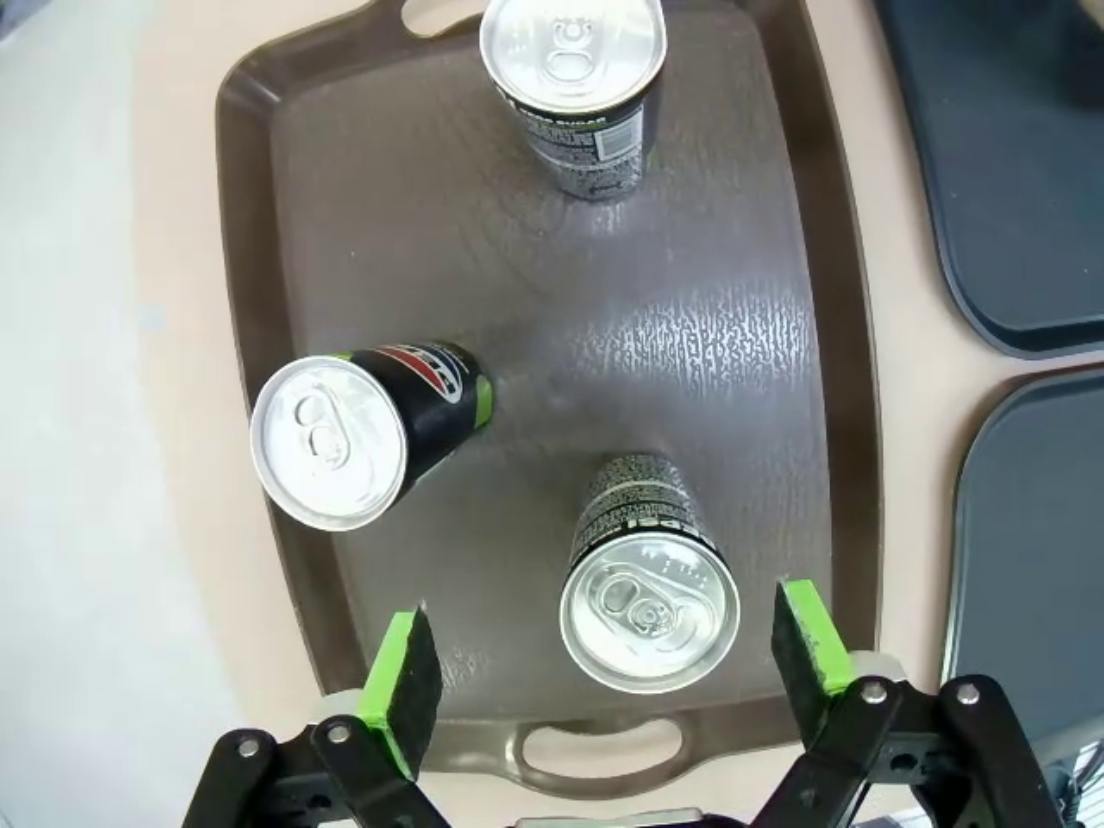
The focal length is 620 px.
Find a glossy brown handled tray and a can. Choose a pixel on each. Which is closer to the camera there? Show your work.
Glossy brown handled tray: at (642, 323), depth ≈ 27.3 cm
Can: at (649, 602), depth ≈ 17.4 cm
Comparison: 17.4 < 27.3
Closer: can
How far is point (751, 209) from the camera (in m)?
0.258
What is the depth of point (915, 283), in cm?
26.0
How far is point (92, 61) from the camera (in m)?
0.262
